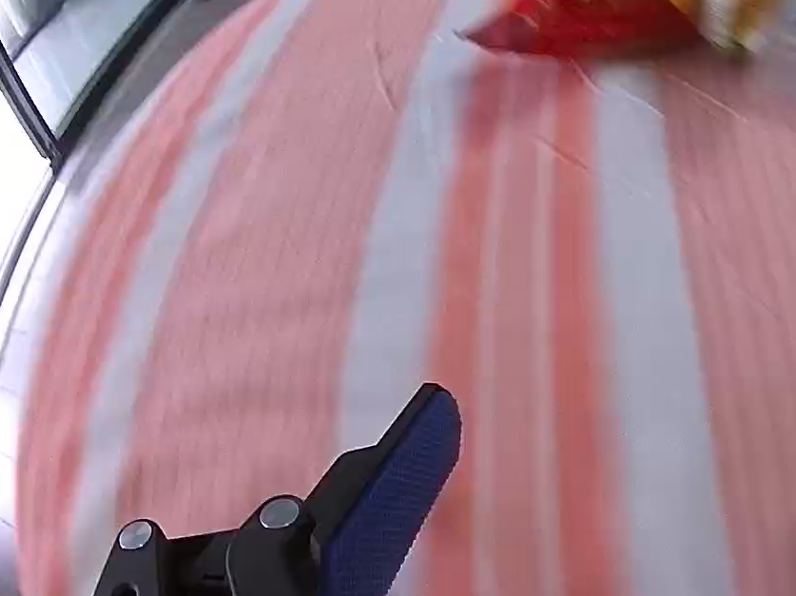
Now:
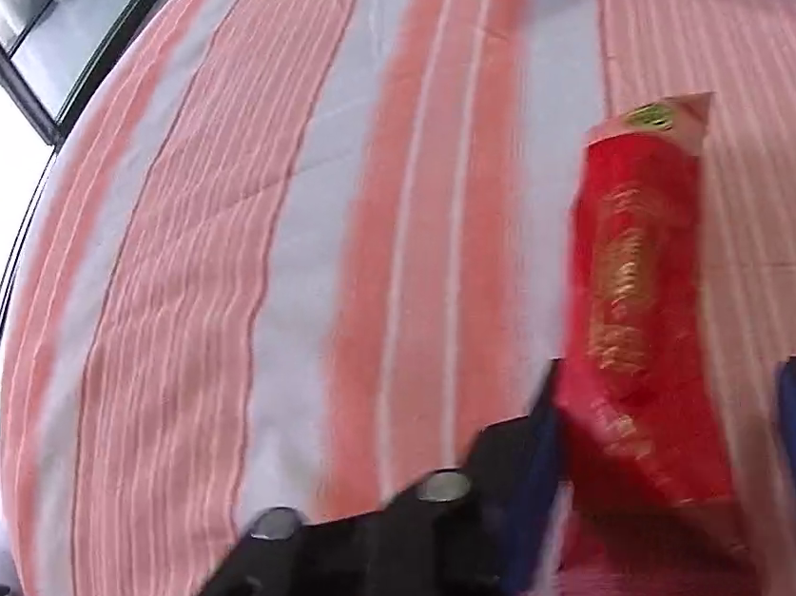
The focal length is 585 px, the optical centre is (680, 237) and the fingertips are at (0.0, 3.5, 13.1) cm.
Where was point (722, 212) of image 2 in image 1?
out of view
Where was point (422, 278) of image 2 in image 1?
[511, 432]
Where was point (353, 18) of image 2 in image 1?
[403, 116]
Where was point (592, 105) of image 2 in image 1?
[668, 244]
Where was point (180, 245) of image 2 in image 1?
[228, 361]
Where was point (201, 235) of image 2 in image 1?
[252, 353]
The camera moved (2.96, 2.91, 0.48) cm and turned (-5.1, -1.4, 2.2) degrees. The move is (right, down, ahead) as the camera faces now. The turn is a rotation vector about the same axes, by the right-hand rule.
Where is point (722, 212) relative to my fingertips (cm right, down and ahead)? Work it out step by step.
In image 1: out of view, so can't triangulate
Estimated depth: about 16.4 cm
Right of the camera = (x - centre x) * depth / focal length = (722 - 680) * 16.4 / 585 = 1.2 cm
Down from the camera = (y - centre y) * depth / focal length = (212 - 237) * 16.4 / 585 = -0.7 cm
From the fingertips = (right, down, depth) - fingertips = (1.2, -0.7, 16.4) - (0.0, 3.5, 13.1) = (1.2, -4.2, 3.3) cm
If I closed now, would that point be between the fingertips? no
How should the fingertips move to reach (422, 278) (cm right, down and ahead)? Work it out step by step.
In image 1: (511, 432)
Lens distortion: significant, but it mostly cancels in the depth
Corrected for the turn = (511, 432) rotated by (5.1, 1.4, -2.2) degrees = (537, 380)
Parallax in x = 537 - 422 = 115 px
Pixels from centre = 537 - 680 = -143 px
Depth = (focal length * move right - pixels from centre * move ahead) / parallax = (585 * 2.96 - (-143) * 0.48) / 115 = (1731.6 - (-68.64)) / 115 = 1800.24 / 115 = 15.7 cm
Right of the camera: about -7.4 cm
Down from the camera: about 1.2 cm
From the fingertips = (right, down, depth) - fingertips = (-7.4, 1.2, 15.7) - (0.0, 3.5, 13.1) = (-7.4, -2.3, 2.6) cm
If I closed now, would that point be between the fingertips? no
